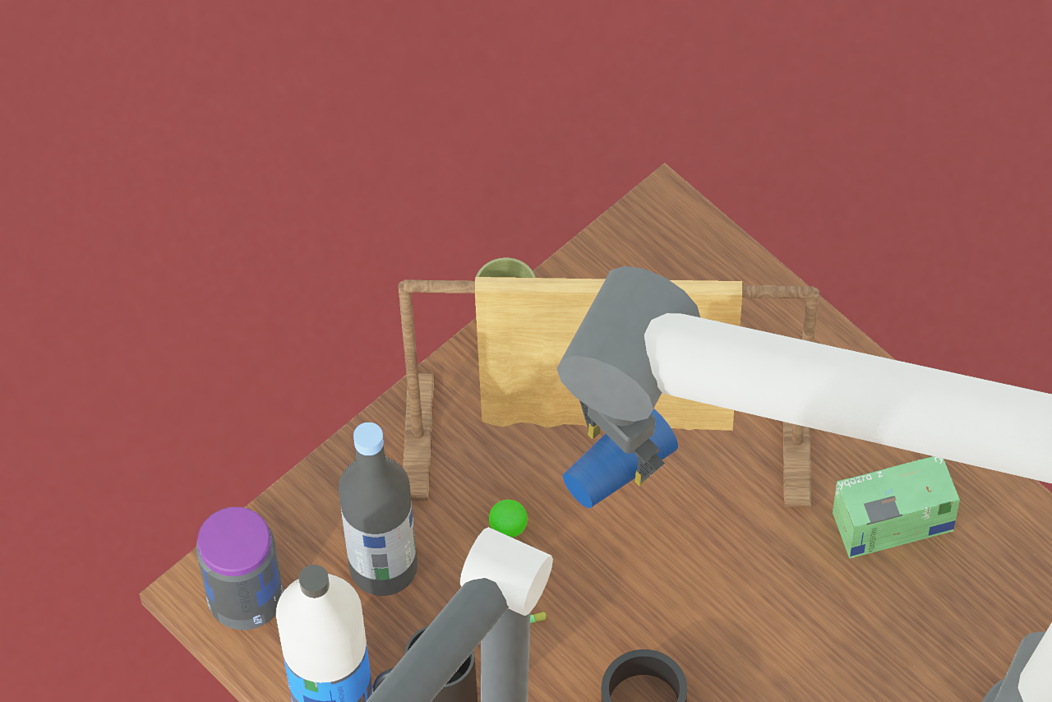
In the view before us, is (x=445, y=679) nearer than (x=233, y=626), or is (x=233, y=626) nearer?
(x=445, y=679)

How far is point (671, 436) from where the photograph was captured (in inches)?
139.77

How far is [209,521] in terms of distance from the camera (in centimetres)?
363.2

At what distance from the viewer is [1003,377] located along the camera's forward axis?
15.906 ft

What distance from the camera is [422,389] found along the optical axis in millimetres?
3862

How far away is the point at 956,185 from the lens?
16.448ft

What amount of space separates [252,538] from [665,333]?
1.942 ft

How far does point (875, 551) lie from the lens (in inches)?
148.06

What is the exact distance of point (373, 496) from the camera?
3.566m

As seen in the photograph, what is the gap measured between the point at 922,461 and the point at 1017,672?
0.956 feet

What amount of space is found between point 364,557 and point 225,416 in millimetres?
1201

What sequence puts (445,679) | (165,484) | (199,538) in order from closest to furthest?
(445,679)
(199,538)
(165,484)

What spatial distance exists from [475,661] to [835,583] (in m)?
0.408

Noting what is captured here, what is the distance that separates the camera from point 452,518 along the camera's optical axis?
3.792 m

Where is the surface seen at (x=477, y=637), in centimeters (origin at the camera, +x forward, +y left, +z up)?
(301.5, 4.4, -25.5)

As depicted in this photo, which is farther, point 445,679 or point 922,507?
point 922,507

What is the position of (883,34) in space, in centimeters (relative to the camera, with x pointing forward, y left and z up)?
(515.2, -54.4, 48.2)
